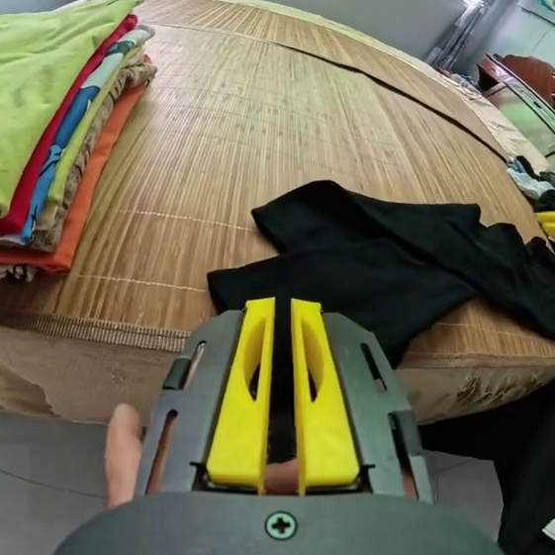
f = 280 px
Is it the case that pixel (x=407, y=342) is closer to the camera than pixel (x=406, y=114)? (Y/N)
Y
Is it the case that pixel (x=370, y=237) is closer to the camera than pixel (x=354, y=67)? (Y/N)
Y
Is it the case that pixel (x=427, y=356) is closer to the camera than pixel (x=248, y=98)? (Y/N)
Y
